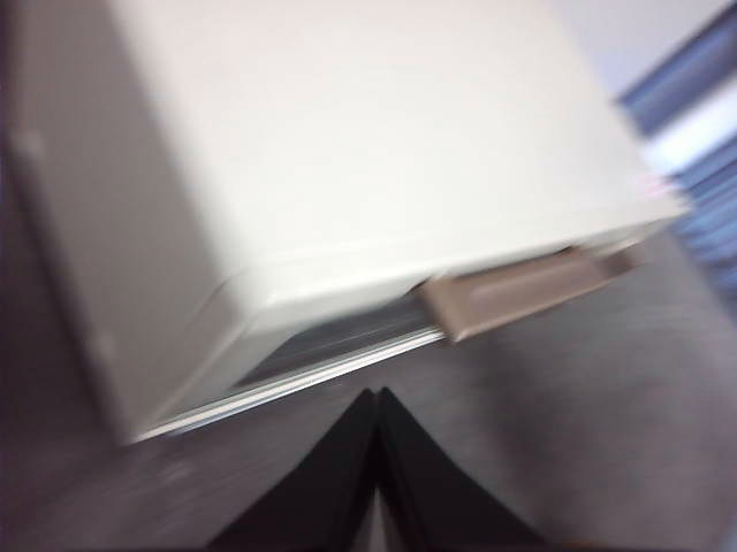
- Do you know how far the fingertips are from the beige handle seen at <524, 289>?
A: 13.0 cm B: 4.0 cm C: 2.2 cm D: 7.2 cm
- A
